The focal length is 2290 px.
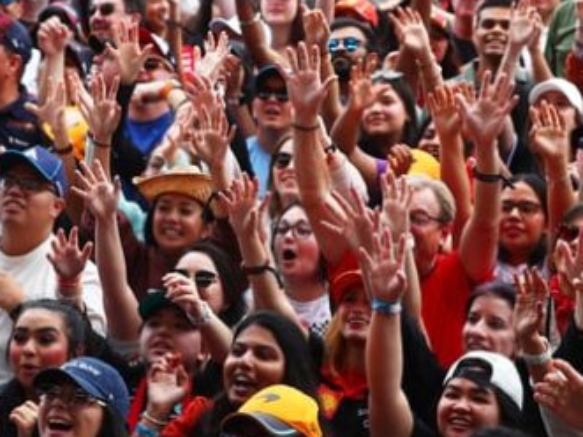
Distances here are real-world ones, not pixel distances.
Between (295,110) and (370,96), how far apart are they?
3.44ft

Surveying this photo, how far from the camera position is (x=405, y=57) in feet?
35.4

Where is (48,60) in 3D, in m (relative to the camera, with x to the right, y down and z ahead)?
(-1.09, -0.71, 10.26)

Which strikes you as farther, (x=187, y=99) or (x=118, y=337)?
(x=187, y=99)

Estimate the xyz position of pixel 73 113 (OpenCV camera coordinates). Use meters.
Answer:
(-0.97, -0.46, 10.10)

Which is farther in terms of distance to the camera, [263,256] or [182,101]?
[182,101]

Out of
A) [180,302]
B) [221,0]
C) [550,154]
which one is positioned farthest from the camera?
[221,0]

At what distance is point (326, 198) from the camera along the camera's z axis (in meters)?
8.09

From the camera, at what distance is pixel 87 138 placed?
380 inches

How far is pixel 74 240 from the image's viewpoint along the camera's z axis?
25.7 feet

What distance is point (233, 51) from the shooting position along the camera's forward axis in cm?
1120

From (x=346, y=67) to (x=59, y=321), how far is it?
390 centimetres

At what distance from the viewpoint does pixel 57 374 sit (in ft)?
21.0

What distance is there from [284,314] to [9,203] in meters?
1.47

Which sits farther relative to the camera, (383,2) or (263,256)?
(383,2)

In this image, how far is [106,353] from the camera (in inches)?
294

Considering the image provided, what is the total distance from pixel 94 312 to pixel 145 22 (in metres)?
4.26

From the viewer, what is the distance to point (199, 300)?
23.8 ft

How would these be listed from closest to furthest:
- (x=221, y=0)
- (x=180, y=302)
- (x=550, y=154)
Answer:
(x=180, y=302) < (x=550, y=154) < (x=221, y=0)

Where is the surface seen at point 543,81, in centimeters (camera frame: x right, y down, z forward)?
(112, -61, 1027)

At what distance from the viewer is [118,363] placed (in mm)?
7561

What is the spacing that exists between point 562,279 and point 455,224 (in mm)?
1491

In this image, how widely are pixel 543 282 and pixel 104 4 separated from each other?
16.7 feet
